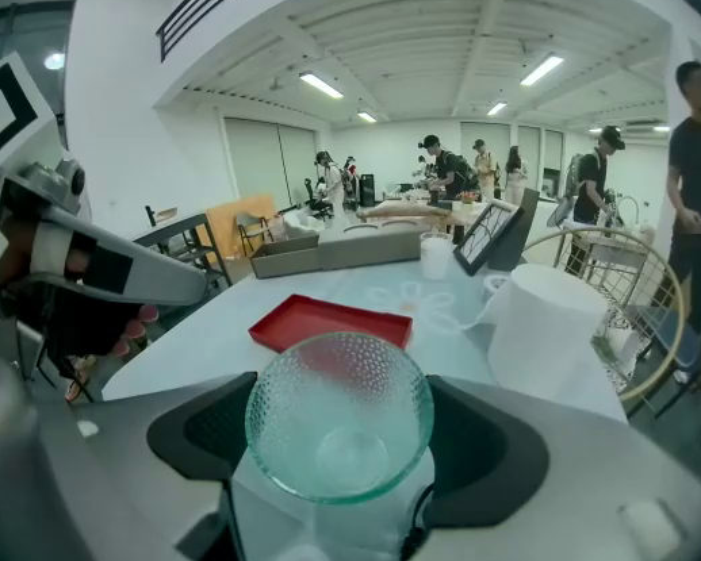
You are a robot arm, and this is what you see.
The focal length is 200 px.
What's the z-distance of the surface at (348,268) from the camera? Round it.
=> The range from the camera to the surface at (348,268) is 0.4 m.
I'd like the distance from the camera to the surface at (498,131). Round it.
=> The scene depth at the surface at (498,131) is 3.6 m.
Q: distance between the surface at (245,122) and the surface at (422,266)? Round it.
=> The direct distance between the surface at (245,122) and the surface at (422,266) works out to 4.6 m.
